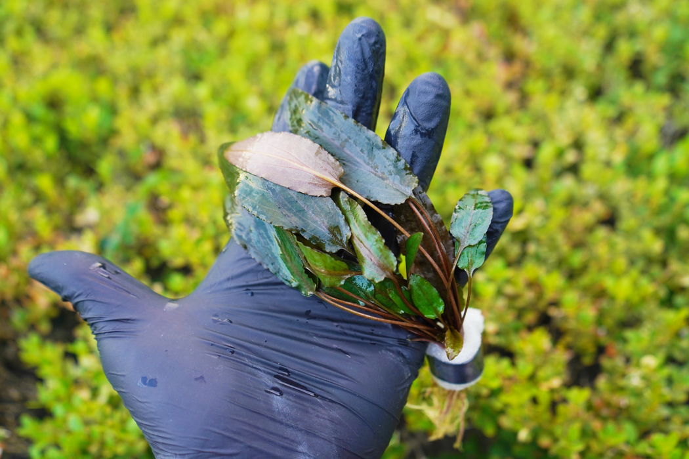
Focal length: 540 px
Q: Please report the distance between the lens and the plant stem at pixel (443, 259).
A: 7.1 inches
Q: Length of the brown leaf at pixel (287, 162)?
A: 1.6 inches
Q: I'd like to know the width of the brown leaf at pixel (287, 162).
A: 0.7 inches
